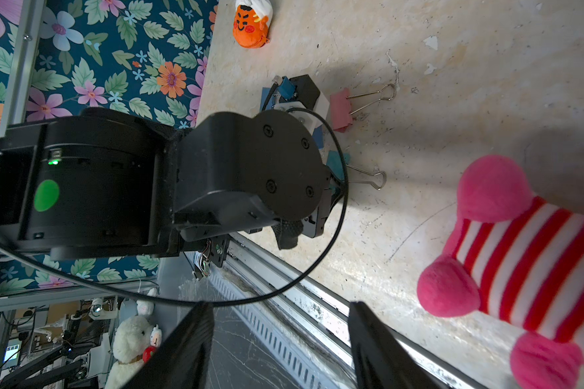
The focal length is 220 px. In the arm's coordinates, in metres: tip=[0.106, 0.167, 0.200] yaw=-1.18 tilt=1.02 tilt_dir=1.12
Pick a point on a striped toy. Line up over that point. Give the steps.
Striped toy: at (513, 248)
Going straight down, the gripper lands at: (419, 272)
Gap right in the image ≈ 0.071 m
Gap up in the image ≈ 0.025 m
Image right, in the arm's axes = (cos(yaw), sin(yaw)) = (cos(-1.18), sin(-1.18)) = (0.381, -0.925)
Image up, in the arm's axes = (-sin(yaw), cos(yaw)) = (0.925, 0.381)
Move = gap right × image right + gap up × image up = 0.071 × (0.381, -0.925) + 0.025 × (0.925, 0.381) = (0.050, -0.056) m
New position = tip + move = (0.106, 0.167) + (0.050, -0.056) = (0.156, 0.111) m
Length of the move = √(0.050² + (-0.056)²) = 0.075 m
Lined up before the move (within 0.02 m)? 0.075 ≥ 0.02, so no
